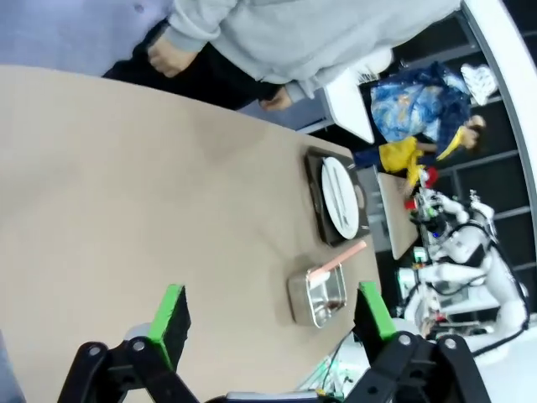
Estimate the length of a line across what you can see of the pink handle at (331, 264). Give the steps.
Real size: about 13.8 cm
Opposite edges: (308, 279), (365, 243)
Apparent size = sqrt((365 - 308)^2 + (279 - 243)^2) = 67 px
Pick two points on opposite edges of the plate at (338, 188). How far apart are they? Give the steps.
Real size: about 26.1 cm
Opposite edges: (330, 157), (350, 238)
Apparent size = sqrt((350 - 330)^2 + (238 - 157)^2) = 83 px
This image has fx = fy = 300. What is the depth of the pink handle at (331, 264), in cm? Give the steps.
Depth = focal length * real size / apparent size = 300 * 13.8 / 67 = 61.8 cm
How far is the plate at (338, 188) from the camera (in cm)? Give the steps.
Depth = focal length * real size / apparent size = 300 * 26.1 / 83 = 94.3 cm
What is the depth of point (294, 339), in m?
0.609
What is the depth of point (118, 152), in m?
0.378
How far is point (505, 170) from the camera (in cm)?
298.5
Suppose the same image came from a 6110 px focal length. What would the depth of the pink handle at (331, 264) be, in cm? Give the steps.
Depth = focal length * real size / apparent size = 6110 * 13.8 / 67 = 1258.5 cm
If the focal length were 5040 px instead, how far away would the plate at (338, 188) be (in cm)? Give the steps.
Depth = focal length * real size / apparent size = 5040 * 26.1 / 83 = 1584.9 cm
